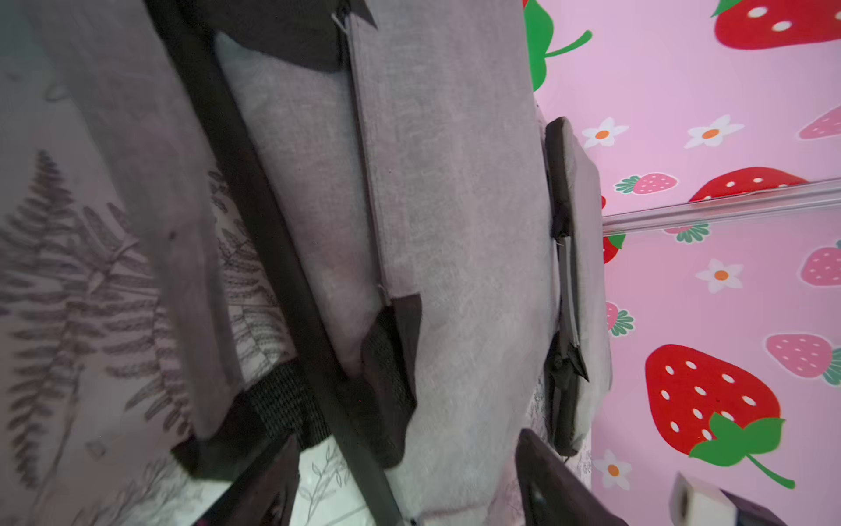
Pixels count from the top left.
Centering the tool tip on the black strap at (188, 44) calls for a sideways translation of 2.3 inches to the left.
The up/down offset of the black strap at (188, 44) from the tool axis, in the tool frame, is 4.1 inches up.
